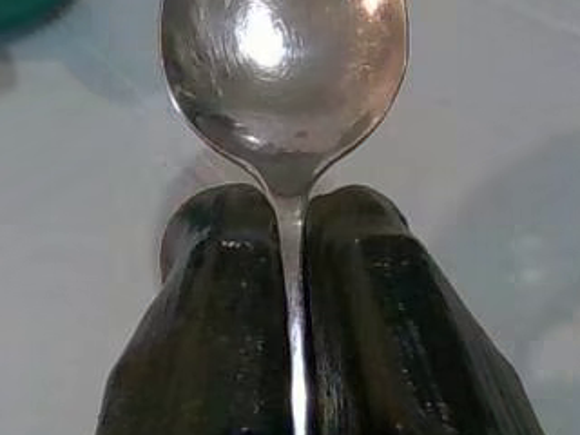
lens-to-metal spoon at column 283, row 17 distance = 0.112 metres
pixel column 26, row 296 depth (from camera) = 0.145 metres
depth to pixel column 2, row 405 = 0.127 metres
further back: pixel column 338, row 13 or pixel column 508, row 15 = pixel column 508, row 15
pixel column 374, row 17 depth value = 0.115 metres
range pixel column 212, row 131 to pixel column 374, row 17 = 0.031 metres
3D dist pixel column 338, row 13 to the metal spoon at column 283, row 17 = 0.009 metres
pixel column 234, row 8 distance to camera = 0.112 metres
